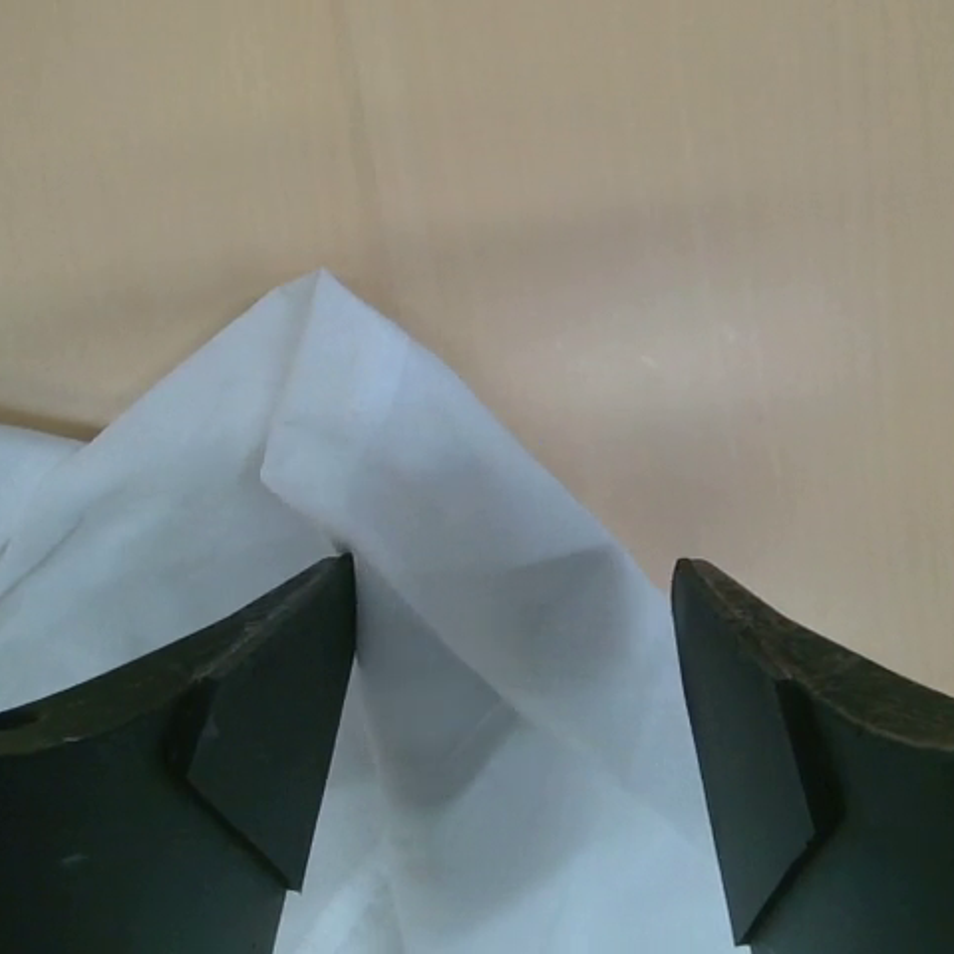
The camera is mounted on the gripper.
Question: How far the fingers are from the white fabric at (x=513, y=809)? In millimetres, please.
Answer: 52

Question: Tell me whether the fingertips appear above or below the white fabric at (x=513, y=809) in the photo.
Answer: above

